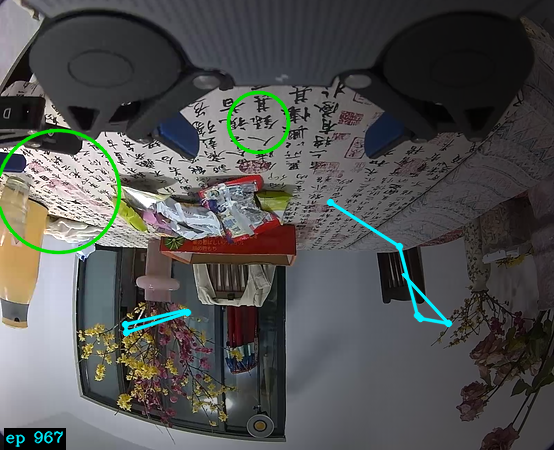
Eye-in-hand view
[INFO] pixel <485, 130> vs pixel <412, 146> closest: pixel <485, 130>
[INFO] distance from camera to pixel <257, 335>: 1.57 meters
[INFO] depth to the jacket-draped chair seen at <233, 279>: 1.49 meters
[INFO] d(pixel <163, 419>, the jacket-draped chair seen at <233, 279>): 1.01 meters
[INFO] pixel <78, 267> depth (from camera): 2.11 meters
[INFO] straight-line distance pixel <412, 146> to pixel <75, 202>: 0.60 meters
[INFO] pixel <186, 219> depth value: 0.40 meters
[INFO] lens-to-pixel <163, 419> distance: 0.50 meters
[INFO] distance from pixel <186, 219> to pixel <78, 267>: 2.69 meters
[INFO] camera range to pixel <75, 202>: 0.41 meters
